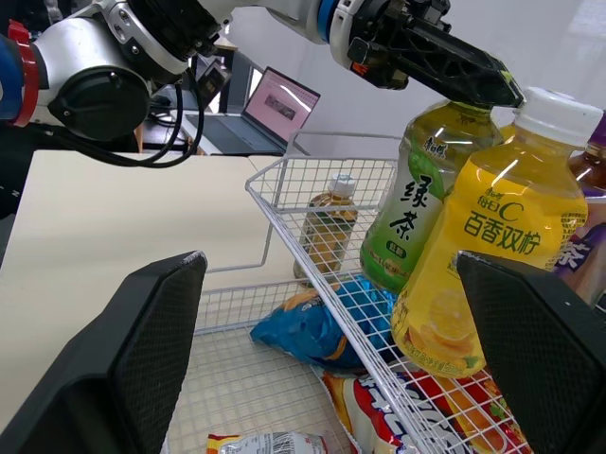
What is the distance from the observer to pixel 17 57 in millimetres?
234

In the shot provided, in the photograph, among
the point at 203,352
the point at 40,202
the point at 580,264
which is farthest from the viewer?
the point at 40,202

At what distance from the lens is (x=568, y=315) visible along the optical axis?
65 mm

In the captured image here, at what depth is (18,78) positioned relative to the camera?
9.23 inches

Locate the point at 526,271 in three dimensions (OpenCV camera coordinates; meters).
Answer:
(0.047, 0.009, 0.077)

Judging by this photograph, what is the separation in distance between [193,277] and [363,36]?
0.189 meters

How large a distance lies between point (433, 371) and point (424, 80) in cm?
16.2

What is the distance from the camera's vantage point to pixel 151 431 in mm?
67

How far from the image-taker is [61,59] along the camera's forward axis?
0.802ft

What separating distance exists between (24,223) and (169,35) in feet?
1.144

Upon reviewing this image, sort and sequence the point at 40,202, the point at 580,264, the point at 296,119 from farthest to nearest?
the point at 296,119, the point at 40,202, the point at 580,264

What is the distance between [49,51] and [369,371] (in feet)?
0.927

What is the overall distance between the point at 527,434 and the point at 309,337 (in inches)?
8.91

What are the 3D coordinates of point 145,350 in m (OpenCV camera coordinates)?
(-0.028, 0.022, 0.064)

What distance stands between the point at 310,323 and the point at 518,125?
0.189 m

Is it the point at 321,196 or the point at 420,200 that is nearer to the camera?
the point at 420,200

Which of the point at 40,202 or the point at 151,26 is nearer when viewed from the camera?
the point at 151,26

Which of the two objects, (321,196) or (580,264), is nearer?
(580,264)

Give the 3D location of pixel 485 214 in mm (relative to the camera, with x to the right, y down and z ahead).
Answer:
(79, -6, 161)

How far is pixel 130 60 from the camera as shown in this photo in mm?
261

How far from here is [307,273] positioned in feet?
0.730

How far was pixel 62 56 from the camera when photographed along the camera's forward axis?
245 mm

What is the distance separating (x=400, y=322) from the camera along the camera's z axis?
215 millimetres
